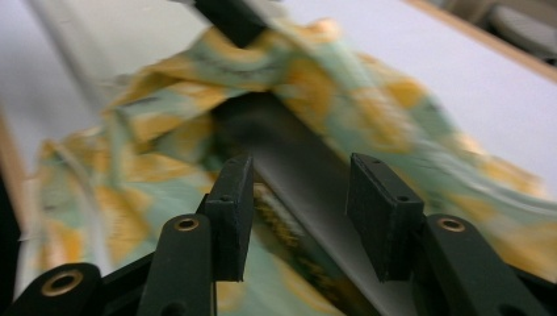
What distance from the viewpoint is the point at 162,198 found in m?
0.169

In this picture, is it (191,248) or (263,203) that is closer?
(191,248)

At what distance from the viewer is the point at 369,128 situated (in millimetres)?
162

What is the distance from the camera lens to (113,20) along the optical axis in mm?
320

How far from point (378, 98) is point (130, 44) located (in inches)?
10.52

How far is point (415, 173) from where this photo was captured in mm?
152

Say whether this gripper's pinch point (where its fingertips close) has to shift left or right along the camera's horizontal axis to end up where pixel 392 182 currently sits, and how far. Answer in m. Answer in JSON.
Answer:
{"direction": "right", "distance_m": 0.024}

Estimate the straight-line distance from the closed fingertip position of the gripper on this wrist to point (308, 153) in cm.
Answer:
6.1

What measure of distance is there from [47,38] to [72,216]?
220mm

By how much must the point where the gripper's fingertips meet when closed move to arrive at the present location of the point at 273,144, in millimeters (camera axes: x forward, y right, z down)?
(61, -11, -17)

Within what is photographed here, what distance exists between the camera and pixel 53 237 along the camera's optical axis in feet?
0.572

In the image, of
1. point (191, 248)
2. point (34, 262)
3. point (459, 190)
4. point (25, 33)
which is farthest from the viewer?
point (25, 33)

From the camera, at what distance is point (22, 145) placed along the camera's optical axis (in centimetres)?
21.8

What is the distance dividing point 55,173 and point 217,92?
119 mm

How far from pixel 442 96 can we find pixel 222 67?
240mm

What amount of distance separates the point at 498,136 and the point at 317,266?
236 millimetres

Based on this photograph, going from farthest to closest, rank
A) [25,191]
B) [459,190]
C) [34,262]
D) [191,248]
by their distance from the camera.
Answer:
1. [25,191]
2. [34,262]
3. [459,190]
4. [191,248]

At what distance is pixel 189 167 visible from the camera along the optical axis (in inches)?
7.61

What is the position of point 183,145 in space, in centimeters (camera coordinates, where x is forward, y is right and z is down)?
(19.4, -6.4, -0.9)

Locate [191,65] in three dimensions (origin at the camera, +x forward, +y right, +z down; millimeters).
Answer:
(179, -54, -59)

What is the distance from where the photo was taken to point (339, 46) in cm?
16.2

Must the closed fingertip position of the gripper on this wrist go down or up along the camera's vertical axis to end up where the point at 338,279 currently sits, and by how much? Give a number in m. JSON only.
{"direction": "down", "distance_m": 0.052}

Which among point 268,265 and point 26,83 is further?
point 26,83

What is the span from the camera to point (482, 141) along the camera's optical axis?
26.4 cm

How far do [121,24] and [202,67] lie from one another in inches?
8.28

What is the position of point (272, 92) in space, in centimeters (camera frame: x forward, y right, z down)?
(19.7, -0.3, -4.6)
